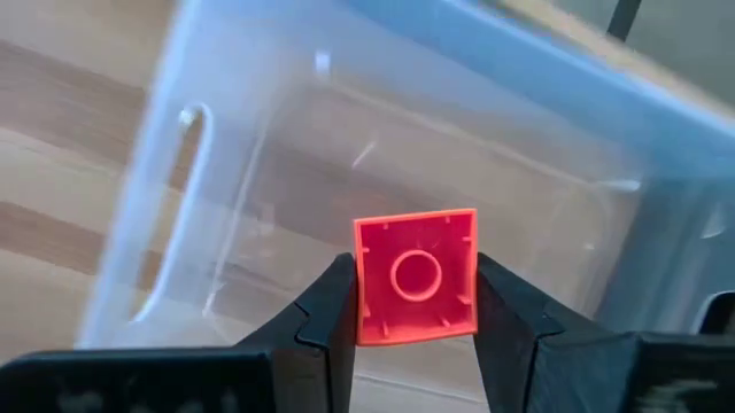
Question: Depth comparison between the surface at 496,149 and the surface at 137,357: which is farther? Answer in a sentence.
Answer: Checking the surface at 496,149 against the surface at 137,357, the farther from the camera turns out to be the surface at 496,149.

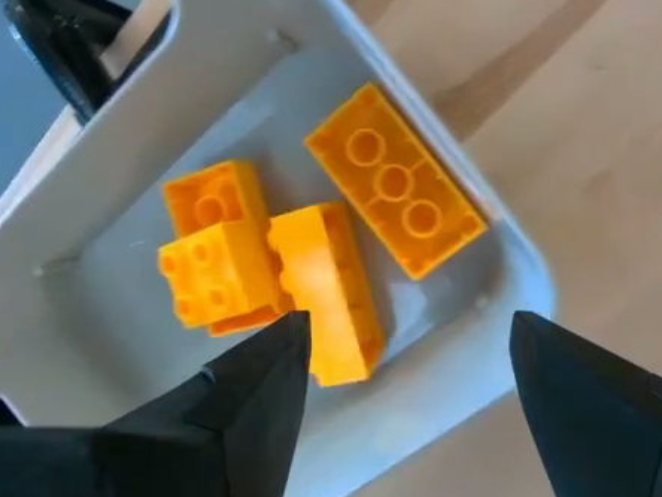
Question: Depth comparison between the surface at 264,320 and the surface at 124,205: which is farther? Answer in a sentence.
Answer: Checking the surface at 264,320 against the surface at 124,205, the farther from the camera turns out to be the surface at 124,205.

